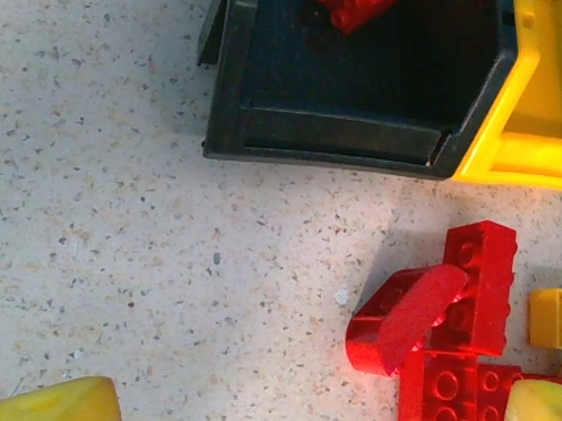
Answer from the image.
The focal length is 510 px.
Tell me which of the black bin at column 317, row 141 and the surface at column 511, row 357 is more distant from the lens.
the surface at column 511, row 357
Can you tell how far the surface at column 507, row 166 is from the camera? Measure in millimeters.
250 mm
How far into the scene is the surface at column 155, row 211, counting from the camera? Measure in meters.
0.228 m
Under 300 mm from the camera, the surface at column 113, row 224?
yep
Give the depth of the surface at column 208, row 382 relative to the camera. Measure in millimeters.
221 mm
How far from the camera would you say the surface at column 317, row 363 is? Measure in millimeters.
239 mm
